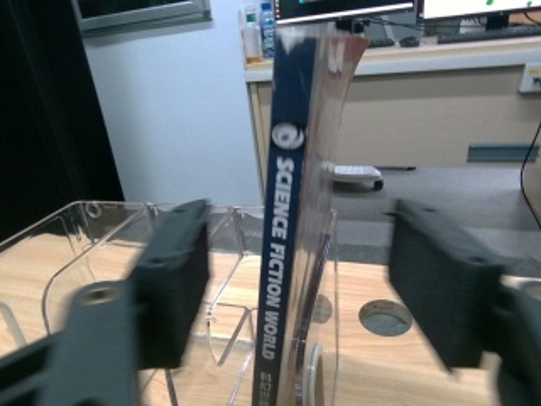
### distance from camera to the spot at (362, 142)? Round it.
The estimated depth of the spot at (362, 142) from the camera is 1.5 m.

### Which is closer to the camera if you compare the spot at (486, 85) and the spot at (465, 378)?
Depth-wise, of the spot at (486, 85) and the spot at (465, 378), the nearer is the spot at (465, 378).

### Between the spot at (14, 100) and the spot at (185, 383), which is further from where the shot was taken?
Of the pair the spot at (185, 383) and the spot at (14, 100), the one farther out is the spot at (14, 100).

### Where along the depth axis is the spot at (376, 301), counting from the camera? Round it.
The distance between the lens and the spot at (376, 301) is 0.4 m.

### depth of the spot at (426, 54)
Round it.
Relative to the camera, the spot at (426, 54) sits at a depth of 1.3 m.

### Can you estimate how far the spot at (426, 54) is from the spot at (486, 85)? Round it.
As the crow flies, the spot at (486, 85) to the spot at (426, 54) is 0.2 m.

